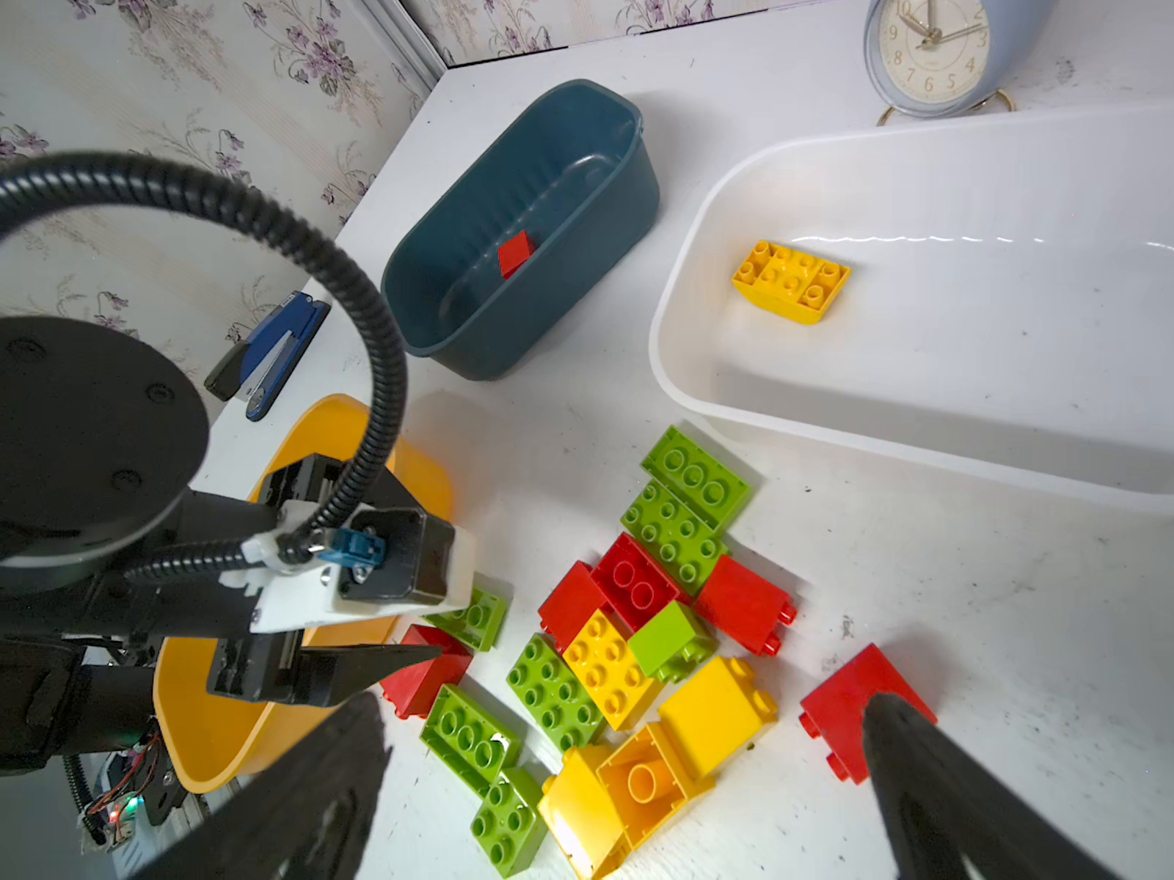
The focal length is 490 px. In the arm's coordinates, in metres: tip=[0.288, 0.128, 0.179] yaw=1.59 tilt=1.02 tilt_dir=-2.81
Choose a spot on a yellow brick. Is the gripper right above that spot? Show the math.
Yellow brick: at (720, 710)
Spot straight below the gripper: (767, 712)
Gap right in the image ≈ -0.019 m
Gap up in the image ≈ 0.001 m
Image right, in the arm's axes = (cos(yaw), sin(yaw)) = (cos(1.59), sin(1.59)) = (-0.019, 1.000)
Image up, in the arm's axes = (-sin(yaw), cos(yaw)) = (-1.000, -0.019)
Move = gap right * image right + gap up * image up = -0.019 * (-0.019, 1.000) + 0.001 * (-1.000, -0.019) = (-0.001, -0.019) m
Target = tip + move = (0.288, 0.128) + (-0.001, -0.019) = (0.287, 0.109) m
Distance to move = sqrt((-0.001)^2 + (-0.019)^2) = 0.019 m
Lined up (within 0.02 m)? 0.019 < 0.02, so yes
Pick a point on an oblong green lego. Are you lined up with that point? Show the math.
Oblong green lego: at (661, 521)
Spot straight below the gripper: (767, 712)
Gap right in the image ≈ -0.051 m
Gap up in the image ≈ 0.093 m
Image right, in the arm's axes = (cos(yaw), sin(yaw)) = (cos(1.59), sin(1.59)) = (-0.019, 1.000)
Image up, in the arm's axes = (-sin(yaw), cos(yaw)) = (-1.000, -0.019)
Move = gap right * image right + gap up * image up = -0.051 * (-0.019, 1.000) + 0.093 * (-1.000, -0.019) = (-0.092, -0.053) m
Target = tip + move = (0.288, 0.128) + (-0.092, -0.053) = (0.196, 0.075) m
Distance to move = sqrt((-0.092)^2 + (-0.053)^2) = 0.106 m
Lined up (within 0.02 m)? 0.106 >= 0.02, so no
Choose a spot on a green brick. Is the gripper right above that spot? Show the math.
Green brick: at (544, 683)
Spot straight below the gripper: (767, 712)
Gap right in the image ≈ -0.129 m
Gap up in the image ≈ 0.014 m
Image right, in the arm's axes = (cos(yaw), sin(yaw)) = (cos(1.59), sin(1.59)) = (-0.019, 1.000)
Image up, in the arm's axes = (-sin(yaw), cos(yaw)) = (-1.000, -0.019)
Move = gap right * image right + gap up * image up = -0.129 * (-0.019, 1.000) + 0.014 * (-1.000, -0.019) = (-0.012, -0.129) m
Target = tip + move = (0.288, 0.128) + (-0.012, -0.129) = (0.276, -0.001) m
Distance to move = sqrt((-0.012)^2 + (-0.129)^2) = 0.130 m
Lined up (within 0.02 m)? 0.130 >= 0.02, so no
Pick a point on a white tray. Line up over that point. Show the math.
White tray: at (1062, 337)
Spot straight below the gripper: (767, 712)
Gap right in the image ≈ 0.155 m
Gap up in the image ≈ 0.148 m
Image right, in the arm's axes = (cos(yaw), sin(yaw)) = (cos(1.59), sin(1.59)) = (-0.019, 1.000)
Image up, in the arm's axes = (-sin(yaw), cos(yaw)) = (-1.000, -0.019)
Move = gap right * image right + gap up * image up = 0.155 * (-0.019, 1.000) + 0.148 * (-1.000, -0.019) = (-0.151, 0.152) m
Target = tip + move = (0.288, 0.128) + (-0.151, 0.152) = (0.137, 0.280) m
Distance to move = sqrt((-0.151)^2 + 0.152^2) = 0.214 m
Already lined up (within 0.02 m)? 0.214 >= 0.02, so no
